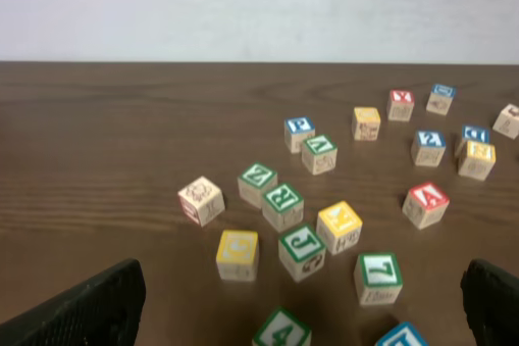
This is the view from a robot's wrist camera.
Is the yellow cube at pixel (x=338, y=221) sitting left or right of the fingertips? Right
Is the red-edged block at pixel (x=426, y=202) sitting left or right of the fingertips? Right
320mm forward along the gripper axis — would that still leave it short of the yellow cube at pixel (x=338, y=221)? No
How far in the gripper's pointing direction does the red-edged block at pixel (x=426, y=202) lie beyond the fingertips? (in millimeters) About 196mm
